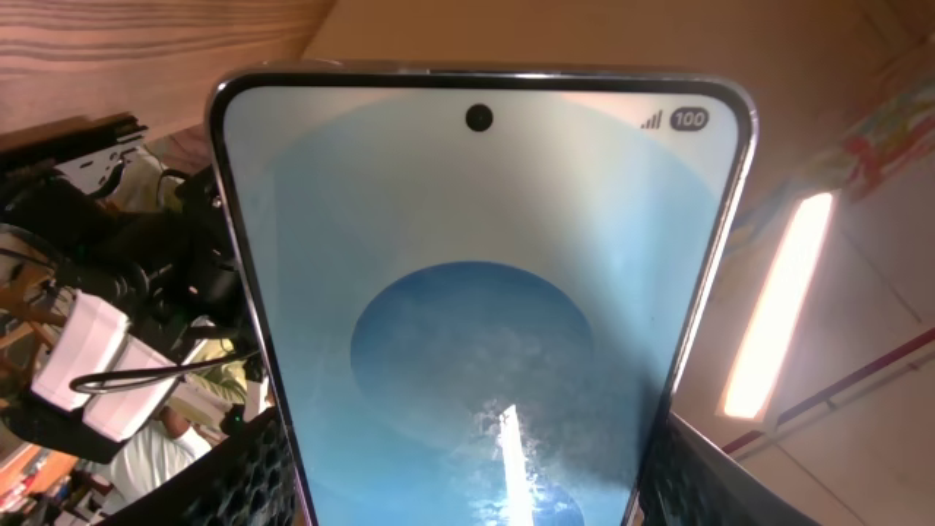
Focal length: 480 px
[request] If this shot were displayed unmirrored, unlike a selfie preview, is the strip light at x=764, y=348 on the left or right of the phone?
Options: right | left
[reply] right
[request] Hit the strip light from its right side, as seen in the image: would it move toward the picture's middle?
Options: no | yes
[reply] yes
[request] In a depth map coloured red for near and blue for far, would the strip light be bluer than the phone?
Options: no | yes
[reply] yes
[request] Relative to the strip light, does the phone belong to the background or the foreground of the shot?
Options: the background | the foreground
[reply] the foreground
